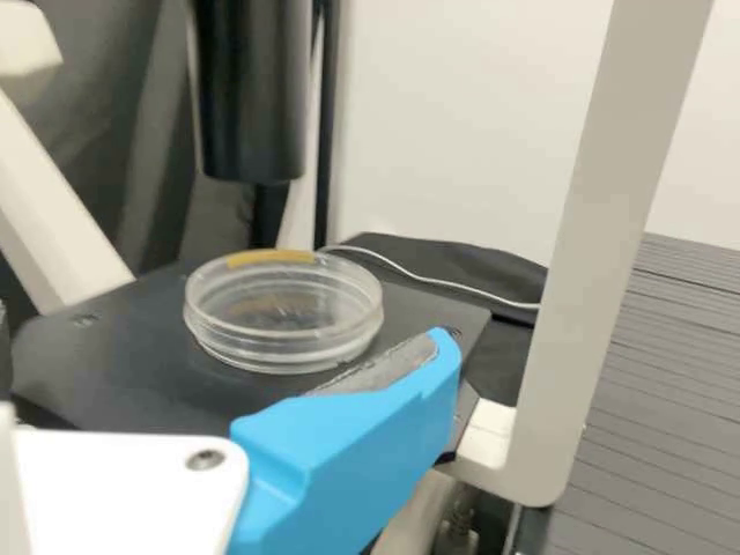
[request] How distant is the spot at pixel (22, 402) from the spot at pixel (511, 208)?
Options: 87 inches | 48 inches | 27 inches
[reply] 27 inches
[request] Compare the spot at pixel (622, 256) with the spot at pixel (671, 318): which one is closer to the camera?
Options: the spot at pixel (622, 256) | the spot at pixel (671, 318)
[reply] the spot at pixel (622, 256)
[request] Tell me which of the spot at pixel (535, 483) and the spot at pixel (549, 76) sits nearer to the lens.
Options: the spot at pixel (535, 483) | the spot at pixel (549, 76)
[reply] the spot at pixel (535, 483)
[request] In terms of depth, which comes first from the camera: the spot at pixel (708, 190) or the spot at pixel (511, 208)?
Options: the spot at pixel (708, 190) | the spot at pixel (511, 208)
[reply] the spot at pixel (708, 190)
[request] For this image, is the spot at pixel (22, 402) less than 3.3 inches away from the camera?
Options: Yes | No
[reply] No
